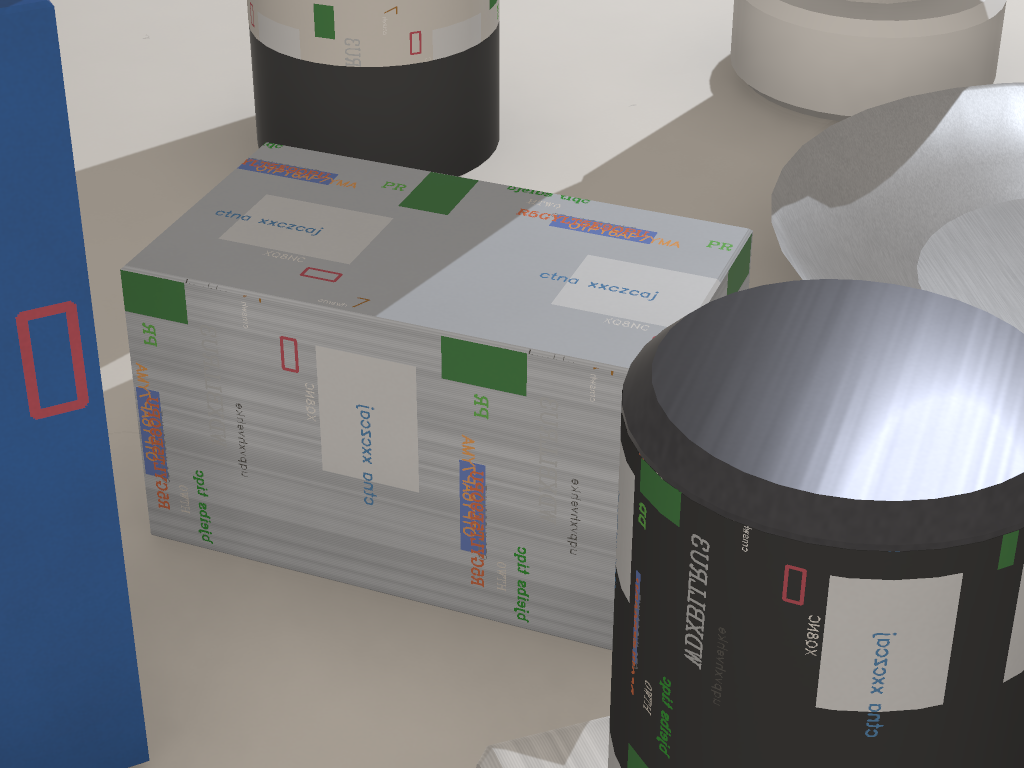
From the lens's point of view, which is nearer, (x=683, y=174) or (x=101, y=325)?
(x=101, y=325)

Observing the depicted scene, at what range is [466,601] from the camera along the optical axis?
1.401ft

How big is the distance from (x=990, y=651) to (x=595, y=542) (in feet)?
0.47

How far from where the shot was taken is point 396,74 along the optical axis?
1.902 feet

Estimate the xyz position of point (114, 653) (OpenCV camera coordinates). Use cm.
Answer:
(-7.4, 5.0, 37.3)

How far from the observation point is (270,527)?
437 millimetres

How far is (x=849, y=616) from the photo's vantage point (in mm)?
261

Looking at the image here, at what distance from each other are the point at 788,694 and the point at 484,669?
0.15 m

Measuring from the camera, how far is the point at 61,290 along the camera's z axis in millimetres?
331

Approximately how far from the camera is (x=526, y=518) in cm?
40.9

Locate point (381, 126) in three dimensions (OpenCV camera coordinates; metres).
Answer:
(-0.038, -0.075, 0.588)

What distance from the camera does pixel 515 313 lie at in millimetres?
399

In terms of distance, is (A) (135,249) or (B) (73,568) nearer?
(B) (73,568)

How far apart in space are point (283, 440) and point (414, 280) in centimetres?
4.5

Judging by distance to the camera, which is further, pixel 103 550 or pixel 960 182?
pixel 960 182

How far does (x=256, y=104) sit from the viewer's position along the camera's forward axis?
0.61 m

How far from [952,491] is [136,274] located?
21.0 centimetres

